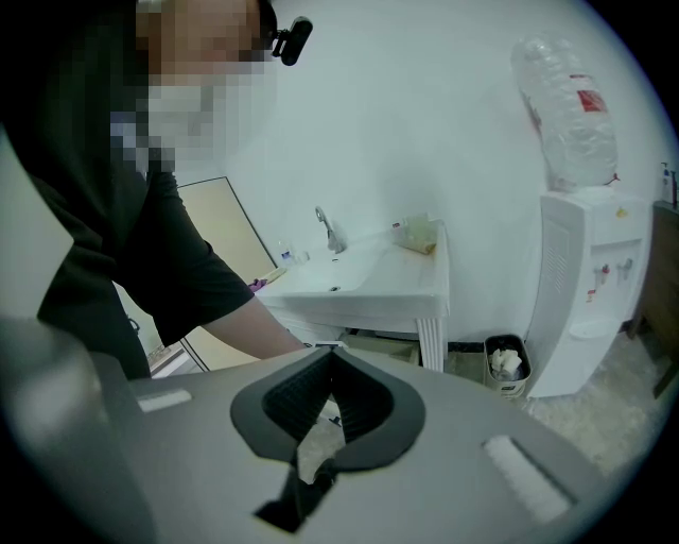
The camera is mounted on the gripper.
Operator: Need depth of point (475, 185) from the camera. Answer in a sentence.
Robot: Point (475, 185) sits about 0.452 m away.
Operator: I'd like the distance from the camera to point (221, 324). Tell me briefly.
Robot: 0.242 m or so.
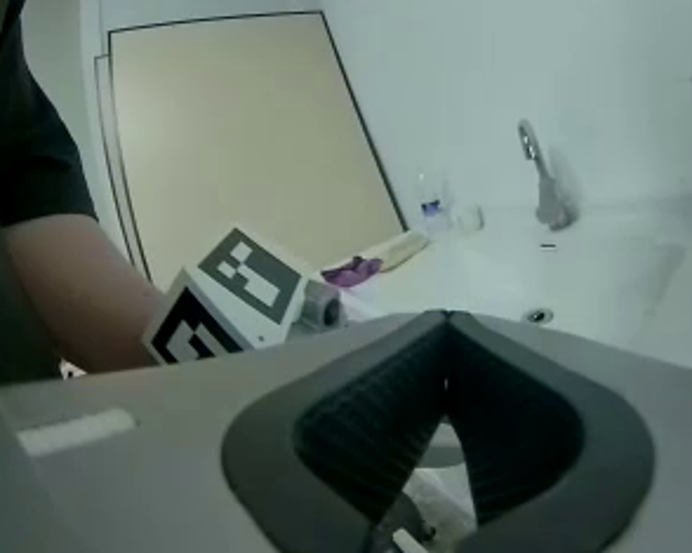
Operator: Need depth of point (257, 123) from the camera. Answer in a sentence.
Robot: Point (257, 123) sits about 1.285 m away.
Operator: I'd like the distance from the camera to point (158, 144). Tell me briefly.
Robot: 1.197 m or so.
